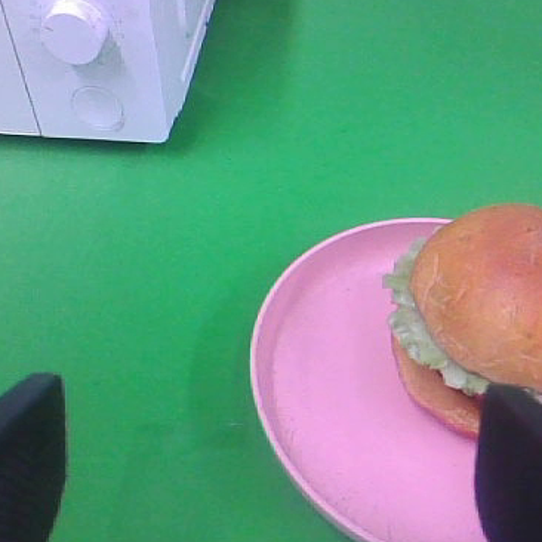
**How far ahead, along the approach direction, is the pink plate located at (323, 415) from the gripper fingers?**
23.0 centimetres.

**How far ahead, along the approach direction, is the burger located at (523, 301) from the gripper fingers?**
19.0 centimetres.

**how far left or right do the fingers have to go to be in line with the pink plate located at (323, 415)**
Right: 2.8 centimetres.

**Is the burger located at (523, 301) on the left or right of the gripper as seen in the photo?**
Right.

